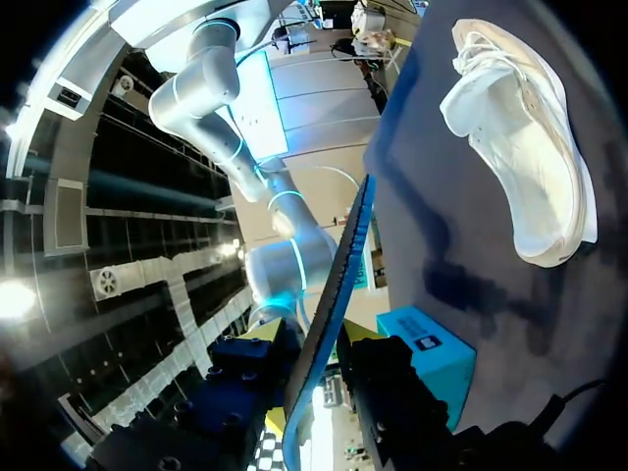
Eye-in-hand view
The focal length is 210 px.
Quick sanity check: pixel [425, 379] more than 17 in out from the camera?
No.

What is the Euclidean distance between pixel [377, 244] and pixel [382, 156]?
133.3 cm.

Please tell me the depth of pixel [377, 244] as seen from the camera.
191.5 cm.

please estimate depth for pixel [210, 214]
627.9 cm.

